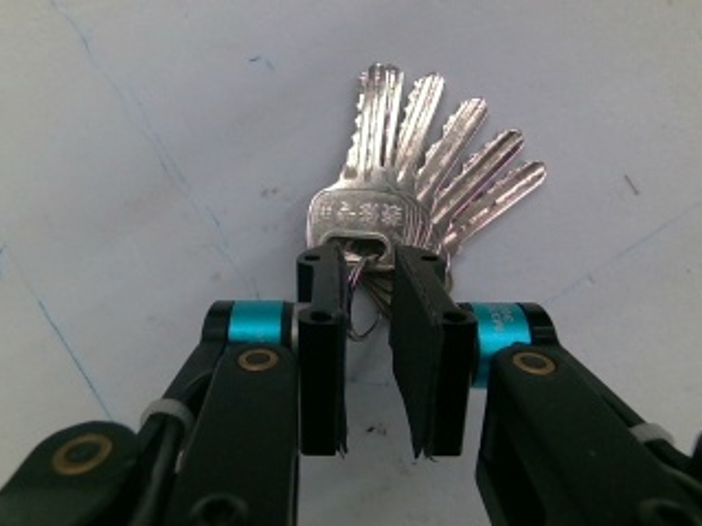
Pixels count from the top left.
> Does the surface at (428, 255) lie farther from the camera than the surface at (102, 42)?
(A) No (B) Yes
A
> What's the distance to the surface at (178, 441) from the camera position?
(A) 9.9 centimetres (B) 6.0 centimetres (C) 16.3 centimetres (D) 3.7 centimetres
B
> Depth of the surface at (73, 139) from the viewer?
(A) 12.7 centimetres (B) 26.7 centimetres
A
